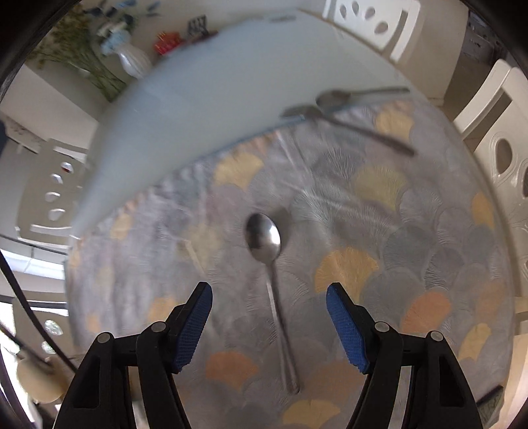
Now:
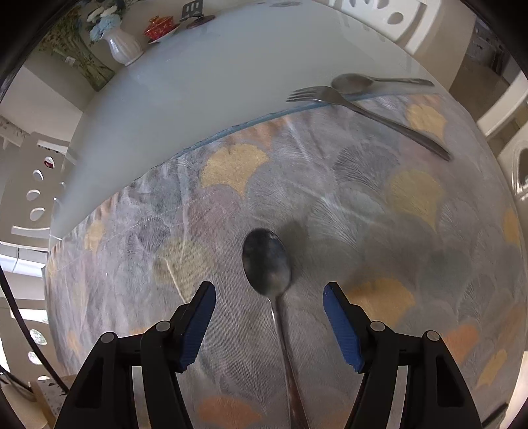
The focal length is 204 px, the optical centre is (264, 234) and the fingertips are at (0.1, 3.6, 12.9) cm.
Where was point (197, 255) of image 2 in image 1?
[212, 235]
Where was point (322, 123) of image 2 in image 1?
[304, 134]
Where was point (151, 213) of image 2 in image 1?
[174, 206]
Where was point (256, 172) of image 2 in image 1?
[254, 173]
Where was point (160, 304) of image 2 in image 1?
[181, 275]
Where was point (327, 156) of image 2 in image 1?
[307, 160]
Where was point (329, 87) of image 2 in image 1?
[313, 104]
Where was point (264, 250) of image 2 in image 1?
[261, 228]
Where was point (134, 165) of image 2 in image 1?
[150, 170]
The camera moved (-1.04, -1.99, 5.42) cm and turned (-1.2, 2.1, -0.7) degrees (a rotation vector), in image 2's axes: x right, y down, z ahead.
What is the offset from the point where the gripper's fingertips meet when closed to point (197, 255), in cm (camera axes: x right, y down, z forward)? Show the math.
Match in image 1: (212, 235)
Lens distortion: small
Corrected for the turn = (212, 235) rotated by (1.2, -2.1, 0.7) degrees = (204, 230)
Parallax in y = 230 − 255 = -25 px
Pixels from centre = 230 − 234 = -4 px
Depth = (focal length × move down − pixels from centre × move ahead) ÷ parallax = (204 × (-1.99) − (-4) × 5.42) ÷ (-25) = (-405.96 − (-21.68)) ÷ (-25) = -384.28 ÷ (-25) = 15.4 cm
Right of the camera ≈ -5.3 cm
Down from the camera ≈ 1.7 cm
From the fingertips = (right, down, depth) − fingertips = (-5.3, 1.7, 15.4) − (0.1, 3.6, 12.9) = (-5.4, -1.9, 2.5) cm
Between the fingers? no
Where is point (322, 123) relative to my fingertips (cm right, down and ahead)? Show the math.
Match in image 1: (304, 134)
Lens distortion: too large to triangulate
Estimated depth ≈ 14.9 cm
Right of the camera ≈ 4.9 cm
Down from the camera ≈ -9.4 cm
From the fingertips = (right, down, depth) − fingertips = (4.9, -9.4, 14.9) − (0.1, 3.6, 12.9) = (4.8, -13.0, 2.0) cm
Between the fingers? no
